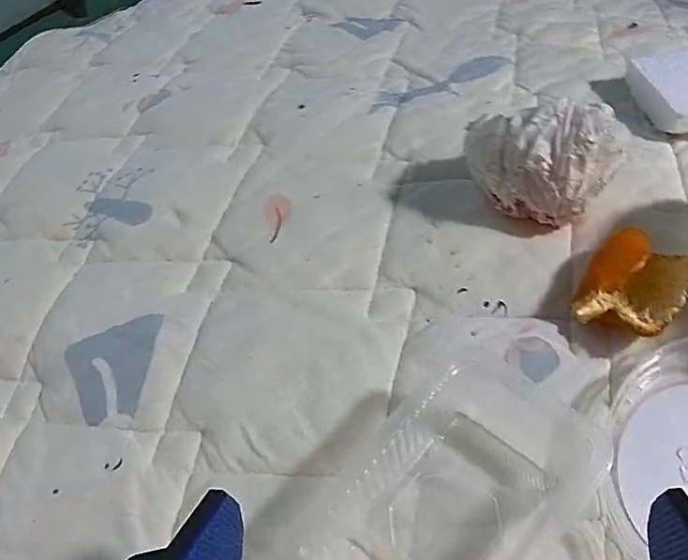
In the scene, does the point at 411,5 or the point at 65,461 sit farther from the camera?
the point at 411,5

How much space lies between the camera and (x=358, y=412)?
0.19 m

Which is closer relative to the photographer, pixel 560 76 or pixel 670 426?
pixel 670 426

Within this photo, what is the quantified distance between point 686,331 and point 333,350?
140mm

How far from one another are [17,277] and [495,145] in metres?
0.23

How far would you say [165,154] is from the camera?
0.30 m

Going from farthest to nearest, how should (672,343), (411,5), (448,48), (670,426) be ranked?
(411,5)
(448,48)
(672,343)
(670,426)

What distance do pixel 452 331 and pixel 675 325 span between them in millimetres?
92

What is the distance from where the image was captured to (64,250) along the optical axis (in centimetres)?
25.7

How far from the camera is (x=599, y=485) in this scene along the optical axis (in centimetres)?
16.7

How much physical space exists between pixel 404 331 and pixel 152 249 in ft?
0.40

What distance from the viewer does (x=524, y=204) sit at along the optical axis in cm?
22.9

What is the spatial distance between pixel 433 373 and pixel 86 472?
13.1 centimetres

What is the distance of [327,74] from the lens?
33.3 cm

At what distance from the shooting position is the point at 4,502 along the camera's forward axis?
178 millimetres

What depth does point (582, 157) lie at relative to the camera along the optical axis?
209 millimetres

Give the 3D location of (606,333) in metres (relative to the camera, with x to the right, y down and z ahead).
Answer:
(0.100, 0.019, 0.204)

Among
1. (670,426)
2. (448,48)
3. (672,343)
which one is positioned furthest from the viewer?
(448,48)

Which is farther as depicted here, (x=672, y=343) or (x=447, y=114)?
(x=447, y=114)

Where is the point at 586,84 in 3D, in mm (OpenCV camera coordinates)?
(142, -122, 315)

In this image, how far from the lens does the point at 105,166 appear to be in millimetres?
295

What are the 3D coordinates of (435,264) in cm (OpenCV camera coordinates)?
(3.7, -0.7, 23.2)

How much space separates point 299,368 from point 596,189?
14.0 centimetres
